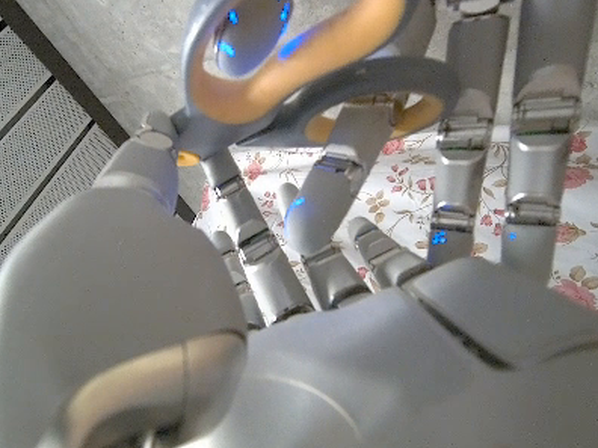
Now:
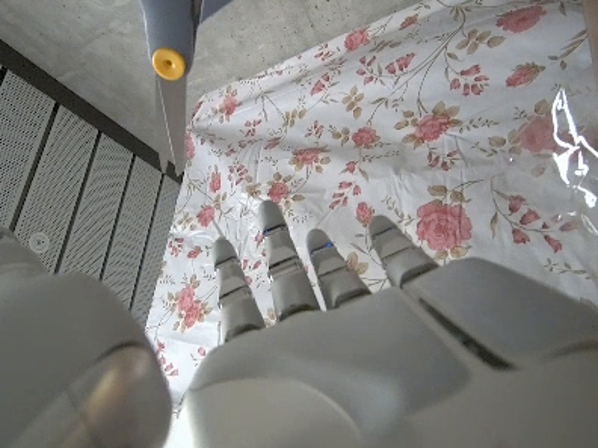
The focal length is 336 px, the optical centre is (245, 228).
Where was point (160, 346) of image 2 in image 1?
hidden
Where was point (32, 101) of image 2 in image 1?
[69, 113]
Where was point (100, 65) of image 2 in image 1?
[142, 99]
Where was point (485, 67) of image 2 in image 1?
hidden
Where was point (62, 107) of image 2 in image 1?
[96, 126]
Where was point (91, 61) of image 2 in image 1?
[135, 92]
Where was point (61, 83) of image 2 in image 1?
[102, 104]
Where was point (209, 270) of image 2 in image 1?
hidden
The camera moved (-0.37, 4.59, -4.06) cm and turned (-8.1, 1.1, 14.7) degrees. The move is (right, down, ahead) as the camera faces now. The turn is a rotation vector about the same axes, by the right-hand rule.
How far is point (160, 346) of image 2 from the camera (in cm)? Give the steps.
In image 1: hidden, so can't triangulate
Depth ≈ 80.3 cm
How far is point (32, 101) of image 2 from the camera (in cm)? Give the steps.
In image 1: (69, 113)
Lens distortion: small, but non-square pixels can throw off triangulation
Depth ≈ 132.4 cm
